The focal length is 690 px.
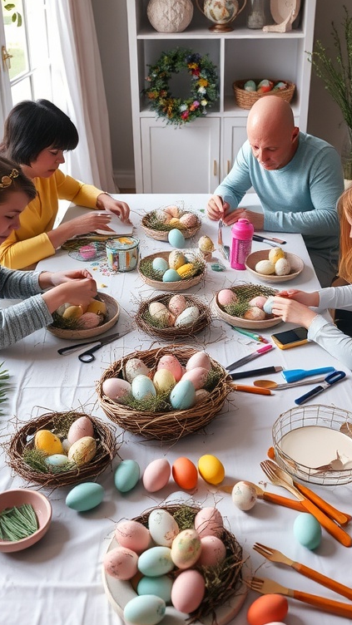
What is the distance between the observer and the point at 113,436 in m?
1.32

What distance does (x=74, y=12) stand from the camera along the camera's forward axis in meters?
3.71

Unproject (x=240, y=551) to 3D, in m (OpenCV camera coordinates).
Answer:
(0.10, 0.36, 1.06)

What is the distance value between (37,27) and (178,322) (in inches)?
107

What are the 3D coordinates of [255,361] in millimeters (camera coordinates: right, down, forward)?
(182, 112, 1574)

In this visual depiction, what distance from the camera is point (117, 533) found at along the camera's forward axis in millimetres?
1063

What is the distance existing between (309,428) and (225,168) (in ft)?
9.00

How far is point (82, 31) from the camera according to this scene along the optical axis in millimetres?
3786

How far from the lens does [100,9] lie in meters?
4.04

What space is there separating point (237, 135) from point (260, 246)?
5.99ft

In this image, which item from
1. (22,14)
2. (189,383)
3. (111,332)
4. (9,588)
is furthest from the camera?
(22,14)

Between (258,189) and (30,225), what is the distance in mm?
833

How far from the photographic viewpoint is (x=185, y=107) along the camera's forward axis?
368 cm

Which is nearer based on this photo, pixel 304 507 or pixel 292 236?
pixel 304 507

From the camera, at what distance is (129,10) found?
354 cm

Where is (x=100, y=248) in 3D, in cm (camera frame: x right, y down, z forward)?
(-24, -20, 215)

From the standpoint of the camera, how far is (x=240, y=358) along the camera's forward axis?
159 cm

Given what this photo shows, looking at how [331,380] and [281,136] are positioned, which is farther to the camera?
[281,136]

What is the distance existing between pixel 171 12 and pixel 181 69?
327mm

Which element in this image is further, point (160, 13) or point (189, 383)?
point (160, 13)

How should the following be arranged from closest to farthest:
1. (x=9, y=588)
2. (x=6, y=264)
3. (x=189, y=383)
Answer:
(x=9, y=588), (x=189, y=383), (x=6, y=264)

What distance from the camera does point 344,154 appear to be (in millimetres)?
3898

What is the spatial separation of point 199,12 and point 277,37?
2.06 feet
